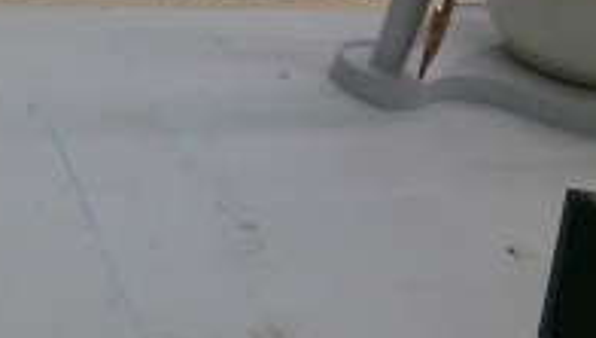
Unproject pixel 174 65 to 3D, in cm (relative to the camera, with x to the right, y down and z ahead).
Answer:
(-6.9, -5.7, 36.2)

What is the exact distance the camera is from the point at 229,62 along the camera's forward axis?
0.384 meters

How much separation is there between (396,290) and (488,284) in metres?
0.042

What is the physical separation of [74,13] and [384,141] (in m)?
0.198

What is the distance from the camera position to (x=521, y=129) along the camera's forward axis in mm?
407

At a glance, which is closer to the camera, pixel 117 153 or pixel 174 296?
pixel 174 296

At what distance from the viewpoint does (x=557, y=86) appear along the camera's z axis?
437 mm

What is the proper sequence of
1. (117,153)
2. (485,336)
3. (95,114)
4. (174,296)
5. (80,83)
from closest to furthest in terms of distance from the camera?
(174,296)
(485,336)
(117,153)
(95,114)
(80,83)

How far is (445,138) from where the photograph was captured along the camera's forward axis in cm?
37.3

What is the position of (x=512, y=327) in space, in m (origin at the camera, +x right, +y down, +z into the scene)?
(0.076, 0.058, 0.261)

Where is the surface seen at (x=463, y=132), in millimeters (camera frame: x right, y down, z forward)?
(87, -20, 385)

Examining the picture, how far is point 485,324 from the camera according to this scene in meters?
0.258

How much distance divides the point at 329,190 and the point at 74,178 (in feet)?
0.370

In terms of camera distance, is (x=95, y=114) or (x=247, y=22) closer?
(x=95, y=114)

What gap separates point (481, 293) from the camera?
0.272 meters

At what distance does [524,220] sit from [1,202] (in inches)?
9.05

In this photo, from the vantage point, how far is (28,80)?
309 mm

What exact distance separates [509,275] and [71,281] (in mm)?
175

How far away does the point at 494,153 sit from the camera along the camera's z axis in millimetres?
374

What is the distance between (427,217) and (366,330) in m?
0.083

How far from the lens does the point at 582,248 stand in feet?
0.312

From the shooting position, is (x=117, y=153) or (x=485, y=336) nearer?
(x=485, y=336)

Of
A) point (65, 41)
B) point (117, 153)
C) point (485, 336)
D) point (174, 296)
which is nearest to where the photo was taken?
point (174, 296)
